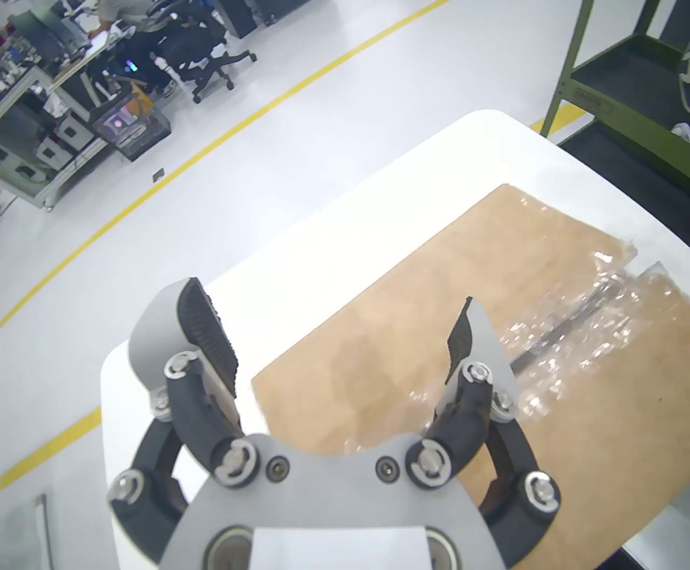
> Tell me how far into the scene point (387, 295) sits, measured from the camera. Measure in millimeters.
about 233 millimeters
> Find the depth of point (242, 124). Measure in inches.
about 72.6 inches
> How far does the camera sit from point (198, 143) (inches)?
about 75.9 inches
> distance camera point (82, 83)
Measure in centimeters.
about 185.2 centimeters
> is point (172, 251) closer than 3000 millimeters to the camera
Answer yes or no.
yes
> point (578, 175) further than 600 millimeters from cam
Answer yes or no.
no
